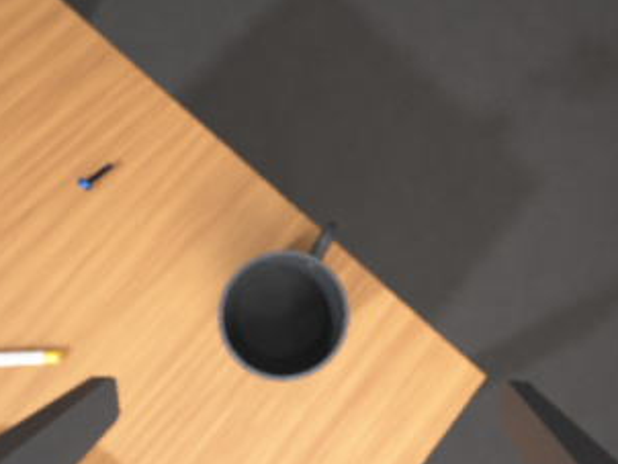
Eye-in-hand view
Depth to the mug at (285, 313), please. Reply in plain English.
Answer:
The depth at the mug at (285, 313) is 14 inches.
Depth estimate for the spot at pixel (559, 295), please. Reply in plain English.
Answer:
Measured from the camera, the spot at pixel (559, 295) is 51 inches away.
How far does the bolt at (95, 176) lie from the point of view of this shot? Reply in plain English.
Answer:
The estimated depth of the bolt at (95, 176) from the camera is 14 inches.
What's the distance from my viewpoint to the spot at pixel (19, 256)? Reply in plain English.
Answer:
The distance between the lens and the spot at pixel (19, 256) is 14 inches.
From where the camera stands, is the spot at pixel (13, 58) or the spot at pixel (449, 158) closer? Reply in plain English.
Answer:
Of the spot at pixel (13, 58) and the spot at pixel (449, 158), nearest the camera position is the spot at pixel (13, 58).
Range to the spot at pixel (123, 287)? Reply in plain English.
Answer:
The distance from the camera to the spot at pixel (123, 287) comes out to 14 inches.
